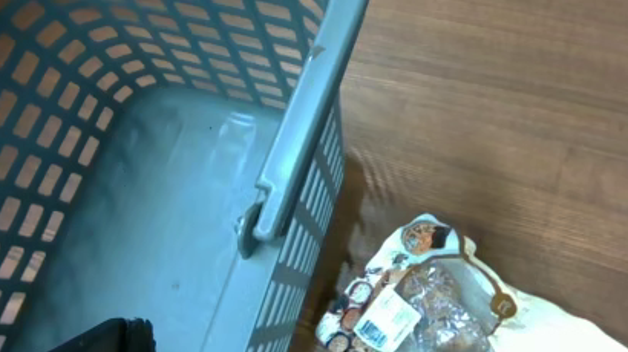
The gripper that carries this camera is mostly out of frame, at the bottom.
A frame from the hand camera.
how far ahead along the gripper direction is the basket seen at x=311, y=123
Approx. 0.114 m

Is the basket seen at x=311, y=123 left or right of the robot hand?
Left

